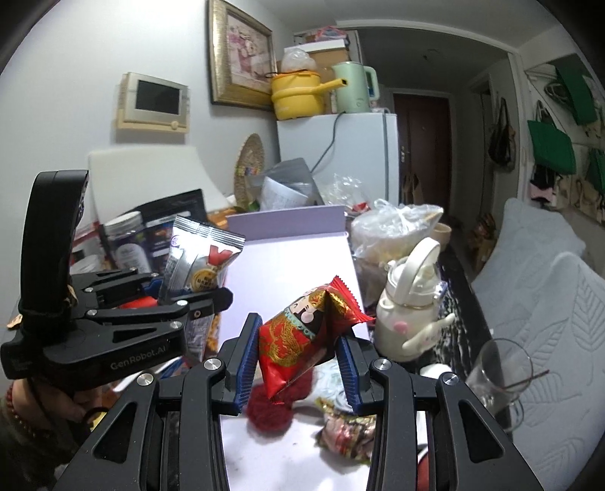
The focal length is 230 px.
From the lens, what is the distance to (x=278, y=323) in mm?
103

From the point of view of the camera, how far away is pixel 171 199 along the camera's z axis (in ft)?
1.161

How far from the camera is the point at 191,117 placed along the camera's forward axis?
555mm

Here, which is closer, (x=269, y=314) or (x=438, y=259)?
(x=269, y=314)

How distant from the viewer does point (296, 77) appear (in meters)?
0.724

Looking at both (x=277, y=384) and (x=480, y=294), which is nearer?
(x=277, y=384)

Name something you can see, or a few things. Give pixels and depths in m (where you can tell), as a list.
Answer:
- white bottle (410, 317): 0.276 m
- drinking glass (498, 377)
- crinkled wrapper (344, 434): 0.189 m
- red snack packet (302, 340): 0.095 m

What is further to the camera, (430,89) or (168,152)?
(430,89)

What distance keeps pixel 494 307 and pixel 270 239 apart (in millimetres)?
710

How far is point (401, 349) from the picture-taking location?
29.7 centimetres

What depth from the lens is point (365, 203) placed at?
2.324ft

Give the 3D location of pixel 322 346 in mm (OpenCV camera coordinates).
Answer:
(11, 41, 101)

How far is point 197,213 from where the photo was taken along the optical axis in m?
0.370

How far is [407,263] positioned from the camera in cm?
25.5

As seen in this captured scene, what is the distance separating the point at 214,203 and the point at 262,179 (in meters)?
0.142

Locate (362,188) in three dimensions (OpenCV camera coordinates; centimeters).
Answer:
(19.7, -21.4, 67.5)

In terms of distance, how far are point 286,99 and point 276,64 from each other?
35.6 centimetres

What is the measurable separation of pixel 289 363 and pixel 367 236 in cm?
33.7
